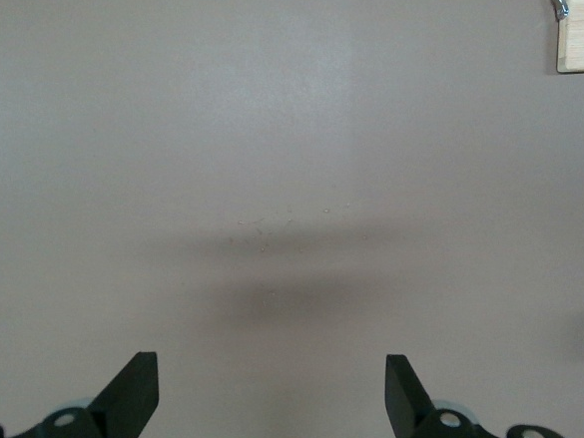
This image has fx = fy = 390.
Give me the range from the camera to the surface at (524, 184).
Its depth is about 48.3 cm.
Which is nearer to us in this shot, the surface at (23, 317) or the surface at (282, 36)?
Should be the surface at (282, 36).
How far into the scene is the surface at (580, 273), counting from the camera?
Somewhere near 50.6 cm.
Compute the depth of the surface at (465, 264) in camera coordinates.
That's 50.5 cm.
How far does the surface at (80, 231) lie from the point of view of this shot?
Depth: 49.9 cm.
